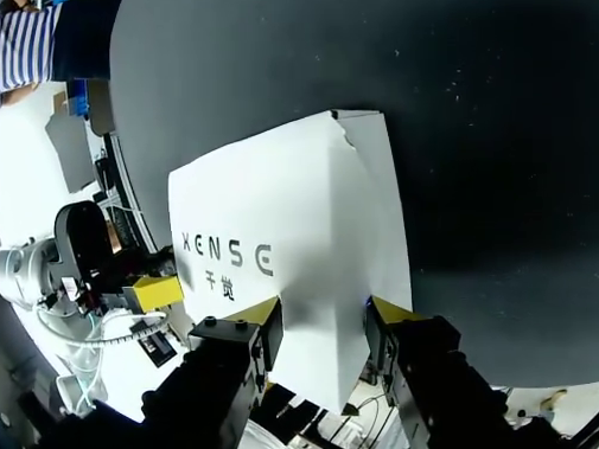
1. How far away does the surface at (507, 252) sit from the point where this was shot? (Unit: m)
0.093 meters
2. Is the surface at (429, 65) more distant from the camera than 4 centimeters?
Yes
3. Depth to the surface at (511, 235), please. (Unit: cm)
8.9 centimeters
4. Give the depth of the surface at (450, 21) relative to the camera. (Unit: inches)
2.6 inches
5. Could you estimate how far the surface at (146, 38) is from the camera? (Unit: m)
0.247 meters
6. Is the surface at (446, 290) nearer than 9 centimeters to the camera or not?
No
